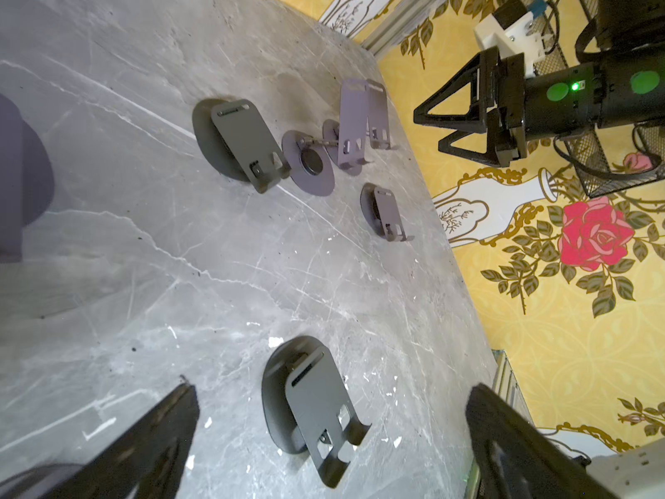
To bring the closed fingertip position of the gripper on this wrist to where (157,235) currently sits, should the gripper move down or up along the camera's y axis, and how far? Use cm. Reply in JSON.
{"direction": "up", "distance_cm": 5.8}

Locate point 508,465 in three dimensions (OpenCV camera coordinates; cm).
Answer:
(4.6, 5.3, 7.6)

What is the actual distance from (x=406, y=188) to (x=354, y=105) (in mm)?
276

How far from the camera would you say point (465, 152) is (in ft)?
1.07

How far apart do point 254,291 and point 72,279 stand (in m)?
0.12

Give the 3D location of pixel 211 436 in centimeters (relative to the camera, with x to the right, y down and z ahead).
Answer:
(-8.1, 11.6, 18.7)

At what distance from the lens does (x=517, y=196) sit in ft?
1.90

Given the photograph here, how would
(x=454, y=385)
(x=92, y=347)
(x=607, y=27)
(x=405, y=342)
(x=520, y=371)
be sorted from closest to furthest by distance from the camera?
(x=92, y=347), (x=607, y=27), (x=405, y=342), (x=454, y=385), (x=520, y=371)

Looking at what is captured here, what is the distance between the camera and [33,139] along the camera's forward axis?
0.16m

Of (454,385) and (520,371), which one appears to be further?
(520,371)

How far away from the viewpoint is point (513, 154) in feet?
0.86

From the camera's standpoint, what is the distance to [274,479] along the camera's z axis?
0.21m

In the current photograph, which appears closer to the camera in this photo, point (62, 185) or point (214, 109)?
point (62, 185)

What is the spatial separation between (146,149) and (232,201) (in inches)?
2.88

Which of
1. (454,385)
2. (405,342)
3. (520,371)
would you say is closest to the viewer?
(405,342)

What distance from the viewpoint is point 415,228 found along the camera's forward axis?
0.51m

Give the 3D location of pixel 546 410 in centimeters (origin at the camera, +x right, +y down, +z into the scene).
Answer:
(48.3, 33.9, 64.7)

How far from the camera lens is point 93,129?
185 millimetres

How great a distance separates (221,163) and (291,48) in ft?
0.80

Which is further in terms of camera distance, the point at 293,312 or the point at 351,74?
the point at 351,74

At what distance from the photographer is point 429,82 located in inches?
24.29

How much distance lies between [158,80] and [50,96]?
7.8 centimetres

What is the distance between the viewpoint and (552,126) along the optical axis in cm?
23.2

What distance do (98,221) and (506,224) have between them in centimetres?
67.5

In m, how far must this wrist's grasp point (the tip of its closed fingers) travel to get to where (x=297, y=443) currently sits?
0.17

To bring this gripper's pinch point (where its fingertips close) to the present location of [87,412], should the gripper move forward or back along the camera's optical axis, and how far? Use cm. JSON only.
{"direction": "forward", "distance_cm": 5.2}

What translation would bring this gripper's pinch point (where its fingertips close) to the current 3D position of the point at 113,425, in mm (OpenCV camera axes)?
(-120, 43, 58)
